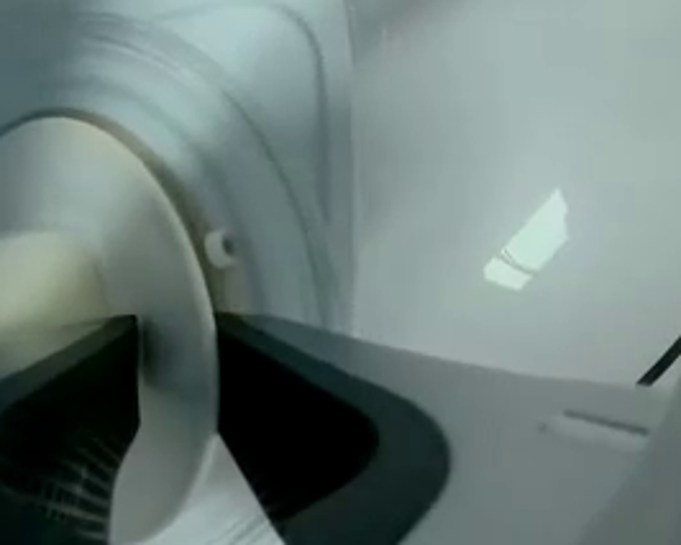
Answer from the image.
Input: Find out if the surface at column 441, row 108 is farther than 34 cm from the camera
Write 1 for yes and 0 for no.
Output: 0
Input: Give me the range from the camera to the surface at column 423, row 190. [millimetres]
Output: About 155 mm from the camera.
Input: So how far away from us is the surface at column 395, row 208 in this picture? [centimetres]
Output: The surface at column 395, row 208 sits about 15.5 cm away.
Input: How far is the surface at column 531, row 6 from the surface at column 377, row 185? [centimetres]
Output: About 10.2 cm, straight-line.
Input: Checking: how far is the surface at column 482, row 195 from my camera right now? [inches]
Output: I'd say 6.1 in.
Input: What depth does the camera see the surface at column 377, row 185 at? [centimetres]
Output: Close to 15.4 cm.
